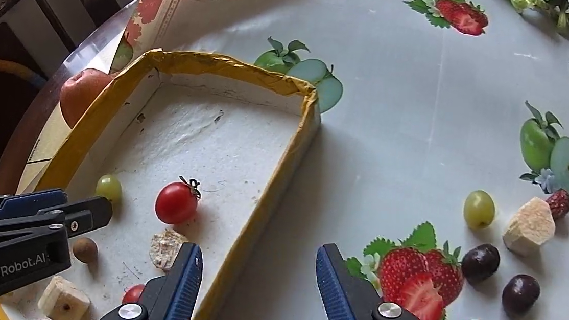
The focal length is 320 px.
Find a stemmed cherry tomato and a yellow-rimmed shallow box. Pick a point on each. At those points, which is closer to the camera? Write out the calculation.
Stemmed cherry tomato: pixel (176, 204), depth ~ 21.8 cm
Yellow-rimmed shallow box: pixel (233, 126), depth ~ 27.3 cm
Depths: 21.8 < 27.3
Answer: stemmed cherry tomato
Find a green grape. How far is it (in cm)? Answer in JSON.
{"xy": [479, 209], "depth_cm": 17.0}
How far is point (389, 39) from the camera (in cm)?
25.8
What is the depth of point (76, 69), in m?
0.494
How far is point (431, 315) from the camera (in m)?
0.162
